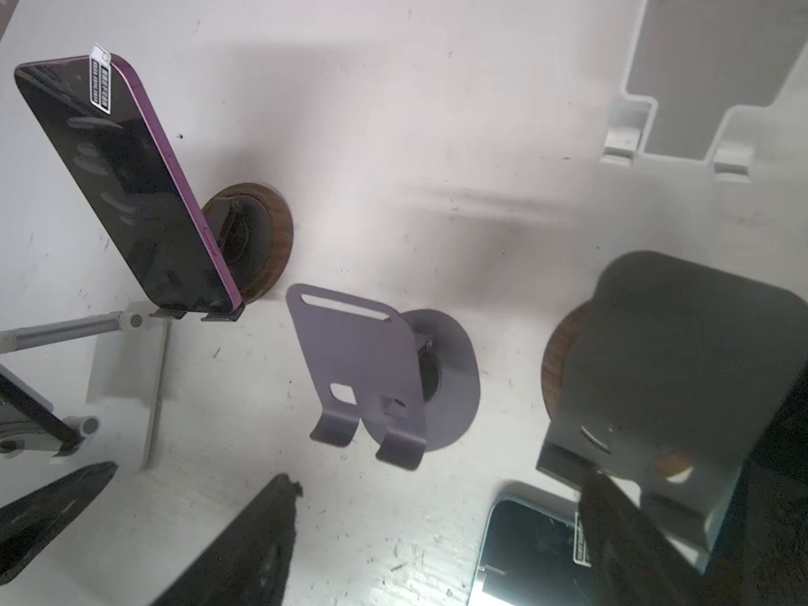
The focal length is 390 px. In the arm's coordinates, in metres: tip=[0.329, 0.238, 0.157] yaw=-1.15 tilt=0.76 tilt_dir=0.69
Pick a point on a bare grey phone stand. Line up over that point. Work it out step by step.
Bare grey phone stand: at (404, 358)
Spot straight below the gripper: (500, 433)
Gap right in the picture ≈ -0.030 m
Gap up in the picture ≈ 0.034 m
Picture right, in the arm's axes = (cos(yaw), sin(yaw)) = (cos(-1.15), sin(-1.15)) = (0.408, -0.913)
Picture up, in the arm's axes = (-sin(yaw), cos(yaw)) = (0.913, 0.408)
Move = gap right * picture right + gap up * picture up = -0.030 * (0.408, -0.913) + 0.034 * (0.913, 0.408) = (0.019, 0.041) m
Goal = tip + move = (0.329, 0.238) + (0.019, 0.041) = (0.348, 0.279) m
Length of the move = sqrt(0.019^2 + 0.041^2) = 0.045 m
Lined up before moving (within 0.02 m)? 0.045 >= 0.02, so no
